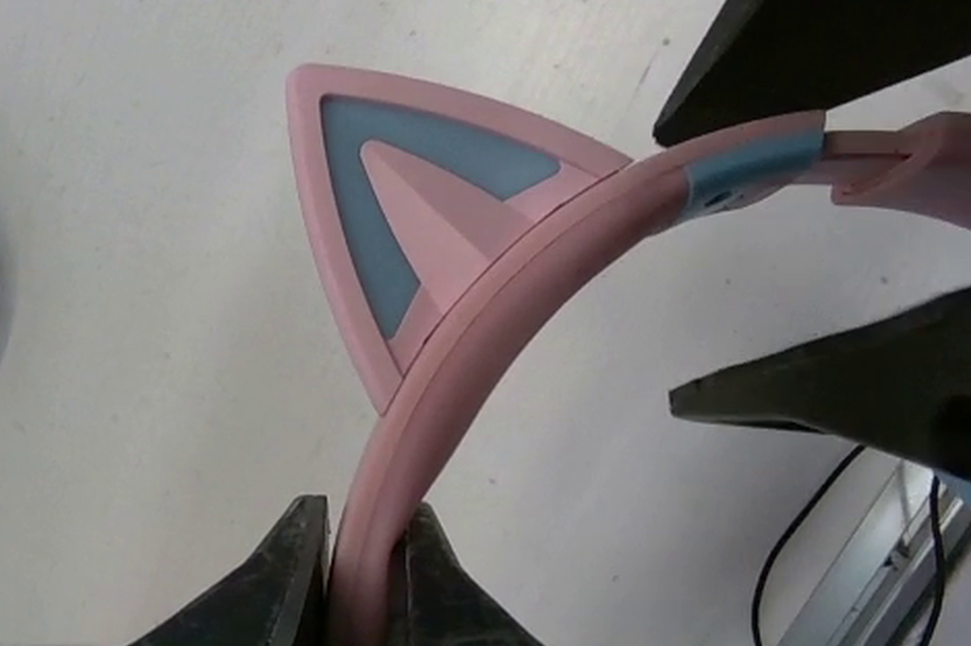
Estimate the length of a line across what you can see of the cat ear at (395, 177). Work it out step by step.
True size ≈ 4.0 cm
Endpoints: (292, 74), (487, 268)
Size in pixels = √((487 − 292)² + (268 − 74)²) = 275 px
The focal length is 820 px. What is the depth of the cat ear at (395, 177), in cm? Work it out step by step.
Depth = focal length × true size / size in pixels = 820 × 4.0 / 275 = 11.9 cm
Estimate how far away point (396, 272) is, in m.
0.12
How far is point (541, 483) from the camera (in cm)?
34.5
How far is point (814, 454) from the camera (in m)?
0.32
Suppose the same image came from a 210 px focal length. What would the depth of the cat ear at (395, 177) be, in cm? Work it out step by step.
Depth = focal length × true size / size in pixels = 210 × 4.0 / 275 = 3.1 cm
